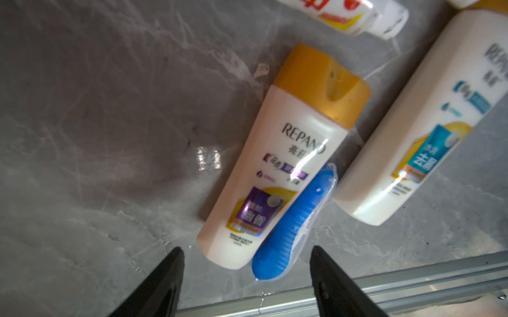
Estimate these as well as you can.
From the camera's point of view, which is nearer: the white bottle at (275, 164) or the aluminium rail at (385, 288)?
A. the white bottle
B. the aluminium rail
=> A
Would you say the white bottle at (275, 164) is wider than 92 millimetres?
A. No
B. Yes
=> A
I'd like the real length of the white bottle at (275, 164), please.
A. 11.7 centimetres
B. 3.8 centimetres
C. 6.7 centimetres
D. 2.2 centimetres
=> A
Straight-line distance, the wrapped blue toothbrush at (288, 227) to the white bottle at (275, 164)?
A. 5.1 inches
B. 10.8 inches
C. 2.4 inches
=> C
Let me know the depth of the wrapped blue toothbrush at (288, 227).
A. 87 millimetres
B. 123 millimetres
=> B
